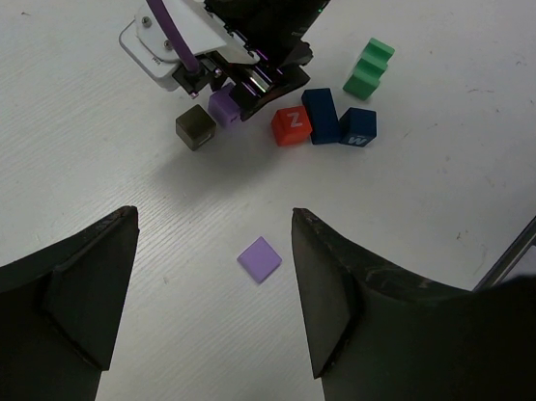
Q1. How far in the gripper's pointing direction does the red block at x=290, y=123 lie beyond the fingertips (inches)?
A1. 7.7 in

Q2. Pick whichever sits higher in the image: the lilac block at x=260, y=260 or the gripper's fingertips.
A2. The gripper's fingertips

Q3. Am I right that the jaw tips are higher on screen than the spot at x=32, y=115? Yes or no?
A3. No

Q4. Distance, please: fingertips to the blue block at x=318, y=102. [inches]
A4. 11.5 in

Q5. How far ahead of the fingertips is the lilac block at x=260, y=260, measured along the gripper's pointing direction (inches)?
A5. 3.0 in

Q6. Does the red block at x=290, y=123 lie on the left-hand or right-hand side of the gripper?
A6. Right

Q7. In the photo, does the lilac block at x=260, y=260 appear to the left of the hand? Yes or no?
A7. No

